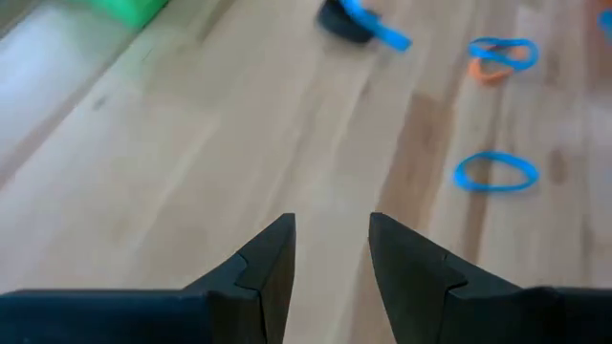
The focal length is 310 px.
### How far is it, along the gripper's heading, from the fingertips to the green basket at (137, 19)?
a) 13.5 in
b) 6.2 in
b)

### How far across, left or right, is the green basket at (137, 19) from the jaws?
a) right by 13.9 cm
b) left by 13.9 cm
b)

